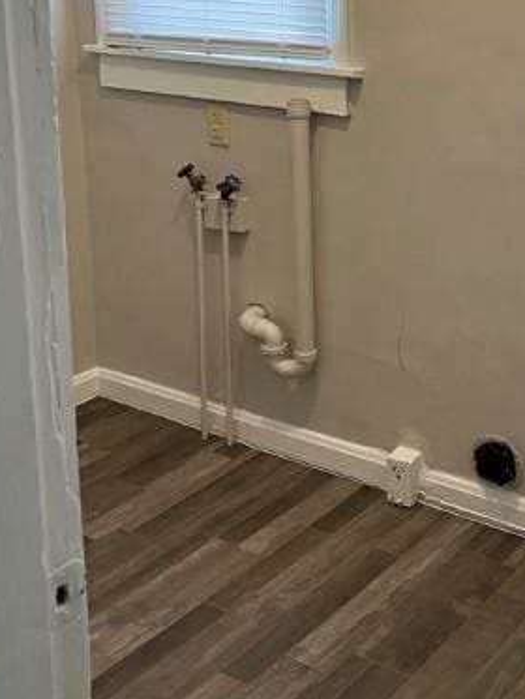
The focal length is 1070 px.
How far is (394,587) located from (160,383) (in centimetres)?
126

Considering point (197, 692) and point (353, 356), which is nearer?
point (197, 692)

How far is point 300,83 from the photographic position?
2.88 m

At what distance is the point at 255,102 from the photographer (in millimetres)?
3004

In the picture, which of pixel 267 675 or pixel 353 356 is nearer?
pixel 267 675

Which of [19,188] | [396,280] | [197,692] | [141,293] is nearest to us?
[19,188]

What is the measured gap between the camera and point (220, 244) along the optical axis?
330 cm

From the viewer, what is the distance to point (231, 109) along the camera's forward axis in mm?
3100

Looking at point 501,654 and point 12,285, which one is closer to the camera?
point 12,285

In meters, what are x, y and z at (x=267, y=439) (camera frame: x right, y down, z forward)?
(0.02, 0.27, 3.39)

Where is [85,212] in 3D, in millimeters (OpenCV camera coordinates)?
(-594, -464, 3656)

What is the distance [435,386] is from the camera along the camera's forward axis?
2.93 metres

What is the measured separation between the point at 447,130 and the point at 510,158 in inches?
7.4

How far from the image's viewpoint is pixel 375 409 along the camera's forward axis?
309 centimetres

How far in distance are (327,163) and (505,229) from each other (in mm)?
566

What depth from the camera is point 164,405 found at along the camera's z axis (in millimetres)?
3648

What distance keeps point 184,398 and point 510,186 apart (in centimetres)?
143

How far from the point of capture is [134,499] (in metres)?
3.15

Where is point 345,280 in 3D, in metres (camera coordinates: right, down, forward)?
(0.24, -0.20, 3.02)

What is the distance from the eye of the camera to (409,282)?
288 centimetres

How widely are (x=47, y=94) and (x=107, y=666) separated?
1976 millimetres

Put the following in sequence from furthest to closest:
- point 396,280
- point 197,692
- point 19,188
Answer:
point 396,280 > point 197,692 > point 19,188

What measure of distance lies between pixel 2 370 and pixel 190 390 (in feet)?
9.39
